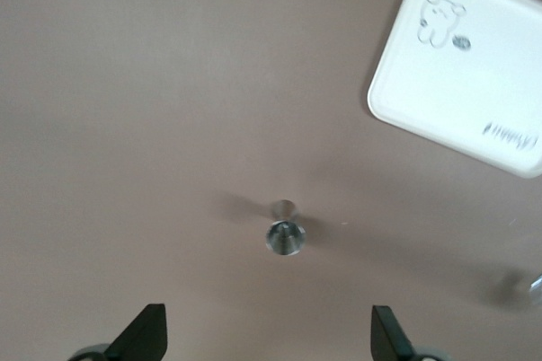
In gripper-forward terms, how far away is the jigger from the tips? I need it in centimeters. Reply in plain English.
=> That'd be 27.7 cm.
